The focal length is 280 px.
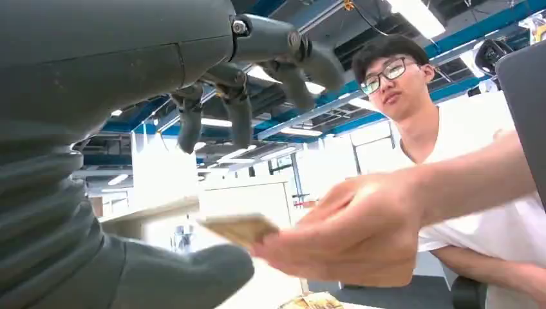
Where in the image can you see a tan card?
(239, 226)

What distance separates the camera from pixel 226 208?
18.73 inches

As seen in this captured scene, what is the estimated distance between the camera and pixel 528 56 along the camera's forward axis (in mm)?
134

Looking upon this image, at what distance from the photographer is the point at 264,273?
507 millimetres
